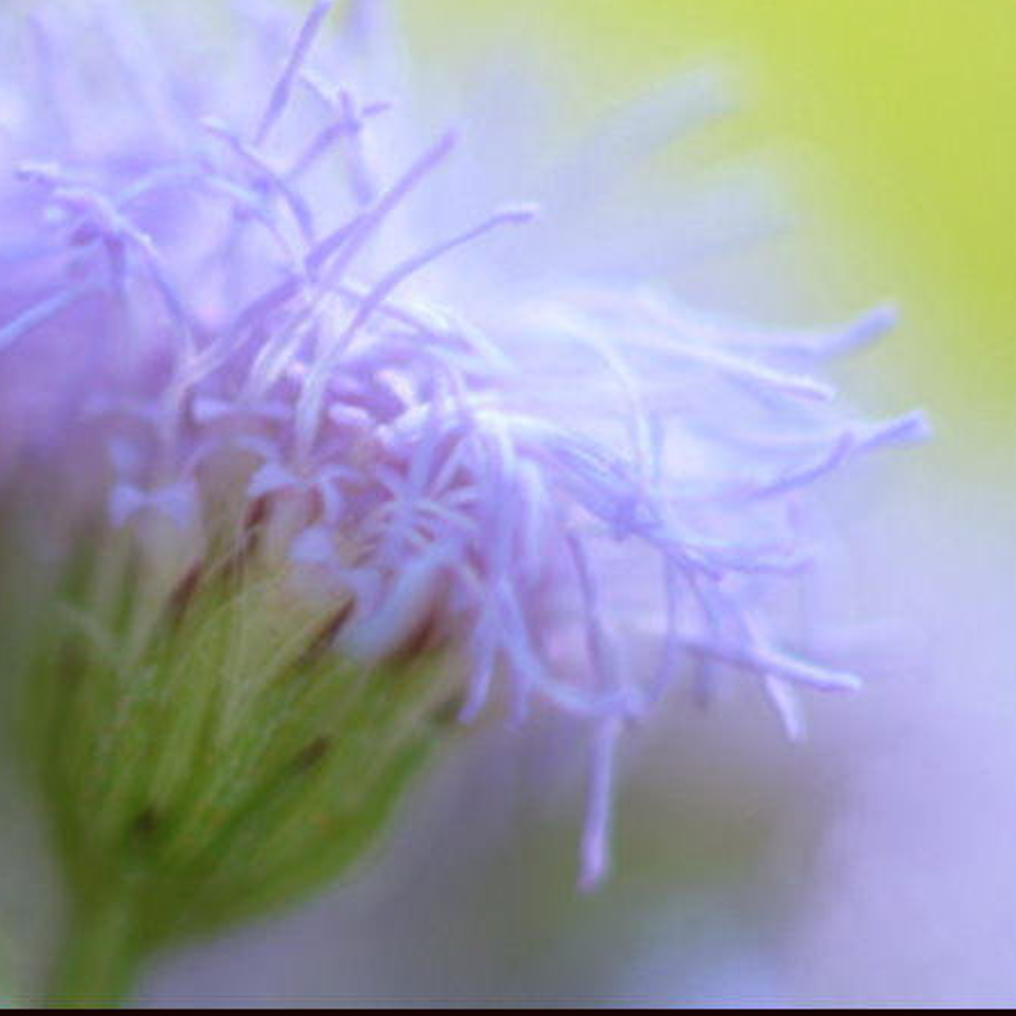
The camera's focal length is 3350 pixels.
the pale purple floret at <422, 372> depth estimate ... 4 cm
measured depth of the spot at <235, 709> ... 4 cm
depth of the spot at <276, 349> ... 4 cm
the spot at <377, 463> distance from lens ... 4 cm
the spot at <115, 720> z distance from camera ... 4 cm
